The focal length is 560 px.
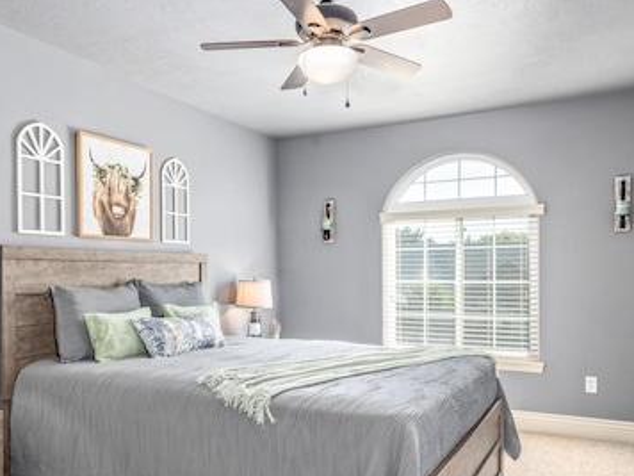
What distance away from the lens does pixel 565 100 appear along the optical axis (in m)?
4.64

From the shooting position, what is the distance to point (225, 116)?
503 cm

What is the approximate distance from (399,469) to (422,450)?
0.15 metres

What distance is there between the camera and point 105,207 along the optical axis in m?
3.77

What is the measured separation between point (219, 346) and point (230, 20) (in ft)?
6.38

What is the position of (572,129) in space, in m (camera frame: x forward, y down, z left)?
(4.61, -0.83, -2.00)

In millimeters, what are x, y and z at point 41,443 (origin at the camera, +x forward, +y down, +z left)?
(2789, 1067, 1435)

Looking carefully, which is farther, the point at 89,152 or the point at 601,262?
the point at 601,262

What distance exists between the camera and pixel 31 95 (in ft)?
11.0

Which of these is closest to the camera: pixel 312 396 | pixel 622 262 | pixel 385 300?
pixel 312 396

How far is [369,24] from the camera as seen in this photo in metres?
2.51

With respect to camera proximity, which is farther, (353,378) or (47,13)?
(47,13)

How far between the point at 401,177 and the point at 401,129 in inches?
17.2

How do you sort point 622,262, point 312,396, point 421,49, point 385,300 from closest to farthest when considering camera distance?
point 312,396 < point 421,49 < point 622,262 < point 385,300

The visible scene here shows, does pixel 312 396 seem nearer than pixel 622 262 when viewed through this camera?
Yes

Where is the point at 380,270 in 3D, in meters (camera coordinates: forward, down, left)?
(5.28, 0.31, -0.58)

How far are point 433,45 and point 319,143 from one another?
2229 millimetres

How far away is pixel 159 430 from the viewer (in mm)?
2414

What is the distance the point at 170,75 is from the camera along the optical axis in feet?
13.1

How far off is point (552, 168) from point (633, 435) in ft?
7.02

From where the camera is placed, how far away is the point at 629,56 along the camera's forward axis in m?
3.78

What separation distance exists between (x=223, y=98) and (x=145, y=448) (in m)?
2.91

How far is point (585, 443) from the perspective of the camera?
13.9ft
